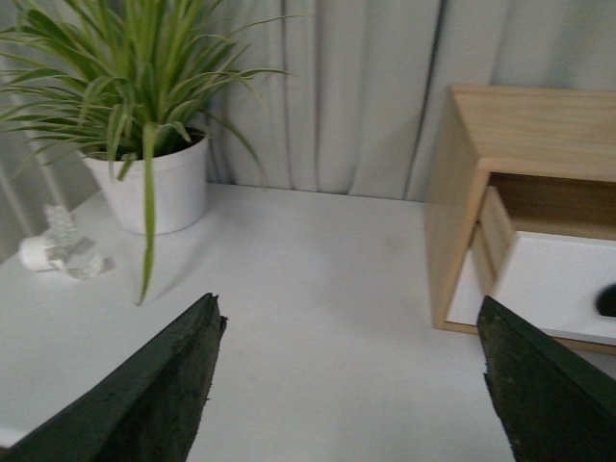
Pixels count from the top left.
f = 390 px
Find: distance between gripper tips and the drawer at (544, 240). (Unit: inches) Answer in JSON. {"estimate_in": 8.0}
